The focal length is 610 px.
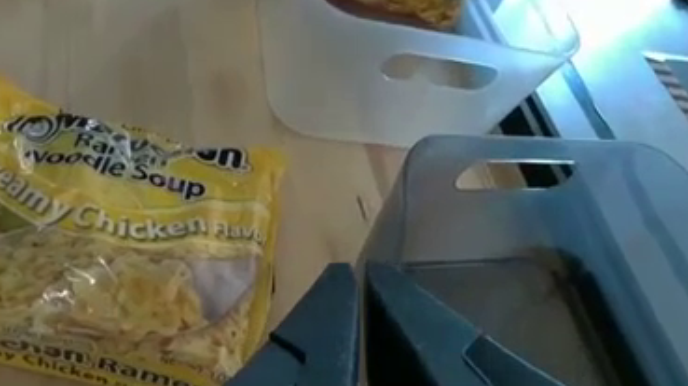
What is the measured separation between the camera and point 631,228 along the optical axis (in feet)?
0.935

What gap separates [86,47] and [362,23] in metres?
0.139

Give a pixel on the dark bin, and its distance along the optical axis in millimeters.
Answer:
[549, 248], 310 millimeters

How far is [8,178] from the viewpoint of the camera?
20.4 centimetres

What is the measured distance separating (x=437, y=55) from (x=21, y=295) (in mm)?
192

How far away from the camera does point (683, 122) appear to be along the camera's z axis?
2.234 metres

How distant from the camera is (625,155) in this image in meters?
0.259

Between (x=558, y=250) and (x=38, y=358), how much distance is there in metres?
0.240

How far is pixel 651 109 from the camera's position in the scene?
221.1 centimetres

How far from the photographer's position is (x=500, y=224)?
0.284 meters

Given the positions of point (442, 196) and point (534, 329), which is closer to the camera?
point (442, 196)

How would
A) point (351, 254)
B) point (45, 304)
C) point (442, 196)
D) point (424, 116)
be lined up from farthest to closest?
point (424, 116)
point (351, 254)
point (442, 196)
point (45, 304)

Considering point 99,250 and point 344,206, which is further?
point 344,206

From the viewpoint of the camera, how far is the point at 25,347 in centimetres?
18.5

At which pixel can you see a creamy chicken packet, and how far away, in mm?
(64, 265), 188 mm

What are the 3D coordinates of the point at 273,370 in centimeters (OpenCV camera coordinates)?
(-0.8, 1.9, 6.6)

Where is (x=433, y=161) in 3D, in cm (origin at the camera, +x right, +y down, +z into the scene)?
(3.2, -1.2, 22.4)

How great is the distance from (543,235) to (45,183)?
8.82 inches

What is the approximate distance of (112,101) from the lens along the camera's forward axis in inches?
10.95
